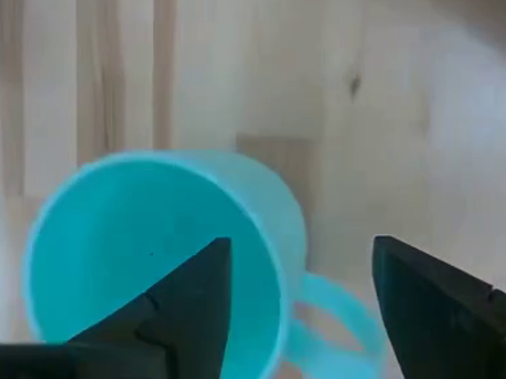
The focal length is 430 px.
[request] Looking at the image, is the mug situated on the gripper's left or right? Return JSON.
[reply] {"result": "left"}
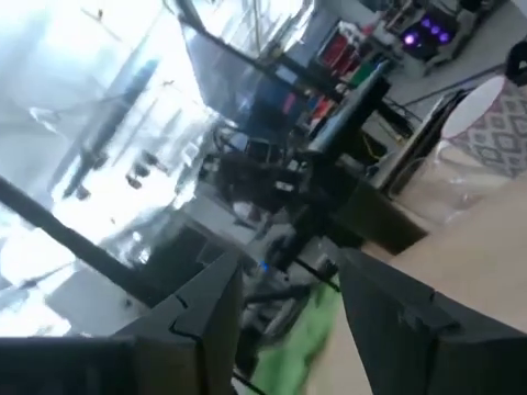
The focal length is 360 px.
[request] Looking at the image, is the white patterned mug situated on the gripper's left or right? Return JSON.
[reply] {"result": "right"}
